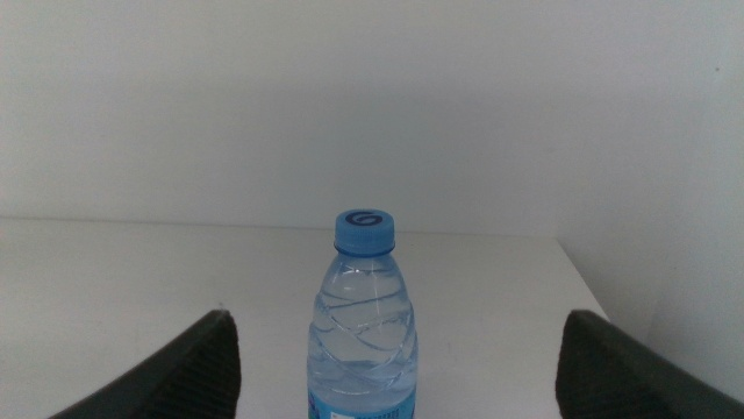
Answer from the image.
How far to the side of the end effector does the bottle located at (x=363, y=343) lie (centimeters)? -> left: 1.2 cm
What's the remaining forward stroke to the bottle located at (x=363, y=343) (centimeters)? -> 12.8 cm
